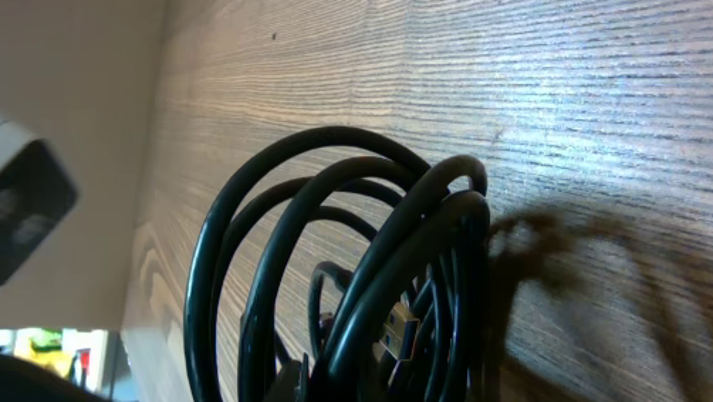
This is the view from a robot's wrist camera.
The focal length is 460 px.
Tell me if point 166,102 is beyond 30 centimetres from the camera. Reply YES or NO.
YES.
